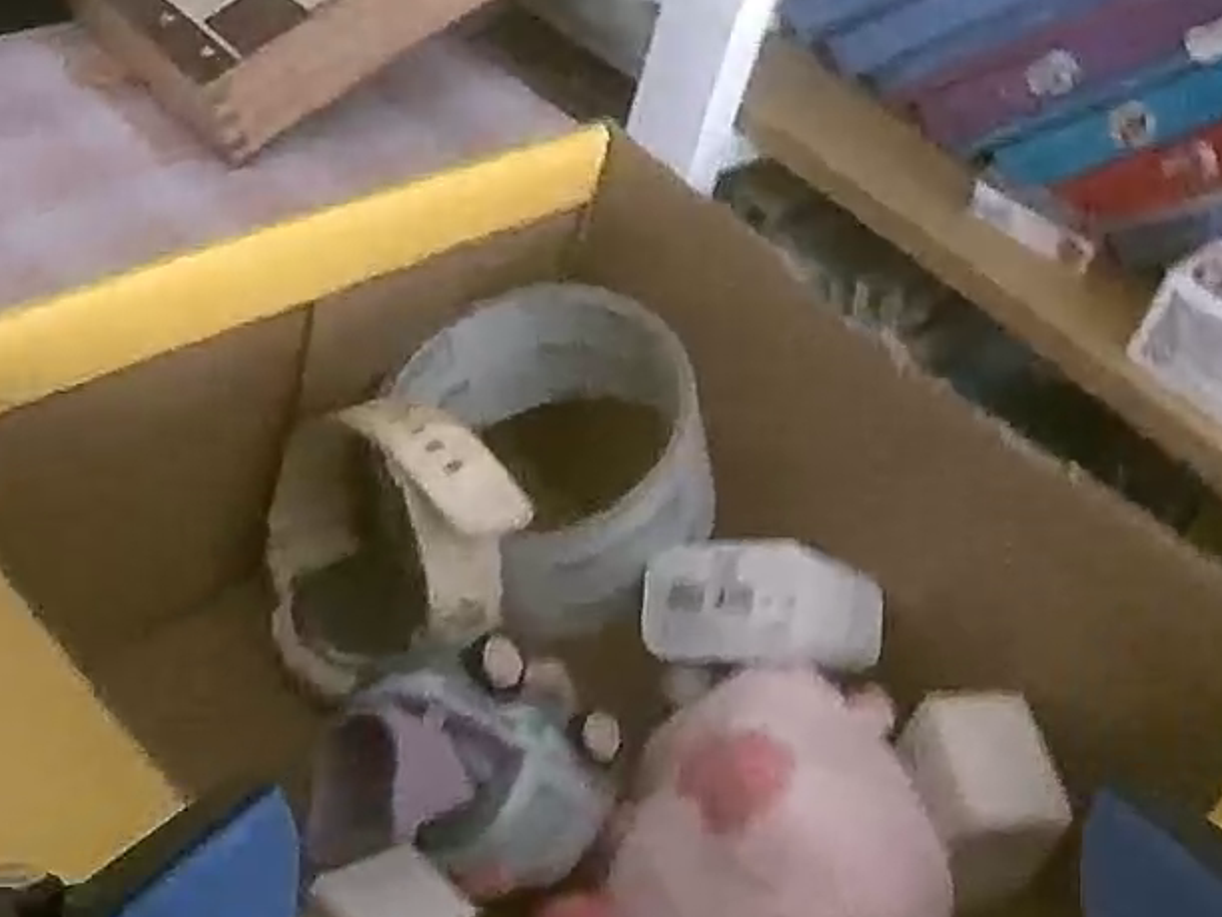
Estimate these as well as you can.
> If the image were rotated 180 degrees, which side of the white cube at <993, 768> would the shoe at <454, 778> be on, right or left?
right
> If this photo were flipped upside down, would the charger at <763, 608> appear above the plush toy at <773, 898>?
no
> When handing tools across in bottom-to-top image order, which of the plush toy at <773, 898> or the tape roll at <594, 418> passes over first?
the plush toy
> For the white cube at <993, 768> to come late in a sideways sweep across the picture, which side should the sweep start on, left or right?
left
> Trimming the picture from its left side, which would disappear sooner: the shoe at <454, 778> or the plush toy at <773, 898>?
the shoe
